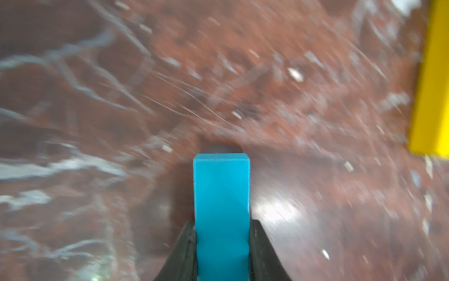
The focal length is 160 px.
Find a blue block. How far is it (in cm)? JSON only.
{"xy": [220, 171], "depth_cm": 8.0}
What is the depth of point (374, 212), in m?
0.108
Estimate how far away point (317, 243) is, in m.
0.107
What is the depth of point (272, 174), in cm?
9.9
